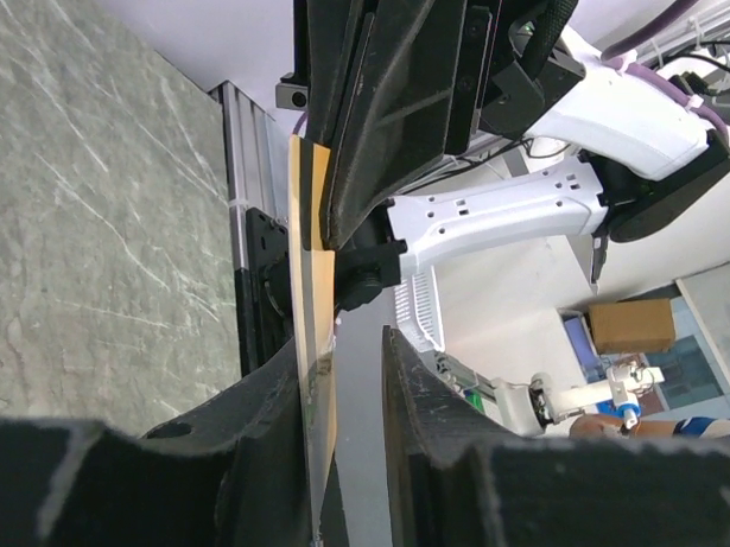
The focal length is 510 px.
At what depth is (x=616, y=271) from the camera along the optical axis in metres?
2.127

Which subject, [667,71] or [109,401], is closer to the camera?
[109,401]

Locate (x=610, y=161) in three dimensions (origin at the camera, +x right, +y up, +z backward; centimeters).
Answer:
(22.1, 10.0, -45.5)

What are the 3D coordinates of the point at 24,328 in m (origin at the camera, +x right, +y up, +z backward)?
(-0.198, -0.032, -0.299)

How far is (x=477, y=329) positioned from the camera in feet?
8.142

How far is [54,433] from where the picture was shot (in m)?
0.034

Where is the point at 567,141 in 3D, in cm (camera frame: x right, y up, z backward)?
(14.5, 9.4, -36.1)

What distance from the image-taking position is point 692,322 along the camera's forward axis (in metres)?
2.373

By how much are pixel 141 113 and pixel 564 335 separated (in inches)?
89.55

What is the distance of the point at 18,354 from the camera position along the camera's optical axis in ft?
0.950

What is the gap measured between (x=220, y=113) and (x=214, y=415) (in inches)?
22.61

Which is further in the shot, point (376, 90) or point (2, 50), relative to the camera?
point (2, 50)

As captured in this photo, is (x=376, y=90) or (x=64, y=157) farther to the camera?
(x=64, y=157)

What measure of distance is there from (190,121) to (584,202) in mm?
397

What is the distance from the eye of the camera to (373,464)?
57.9 centimetres

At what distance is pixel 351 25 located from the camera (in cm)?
13.6

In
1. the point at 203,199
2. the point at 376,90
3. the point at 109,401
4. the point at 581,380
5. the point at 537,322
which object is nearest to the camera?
the point at 376,90

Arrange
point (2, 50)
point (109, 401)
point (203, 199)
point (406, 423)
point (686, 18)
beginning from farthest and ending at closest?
point (686, 18)
point (203, 199)
point (2, 50)
point (109, 401)
point (406, 423)

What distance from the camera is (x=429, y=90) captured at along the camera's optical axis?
17.0 centimetres

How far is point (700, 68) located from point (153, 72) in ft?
2.226

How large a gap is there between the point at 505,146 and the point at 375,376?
0.402 m

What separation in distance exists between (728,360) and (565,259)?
107.8 cm

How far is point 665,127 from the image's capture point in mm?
369
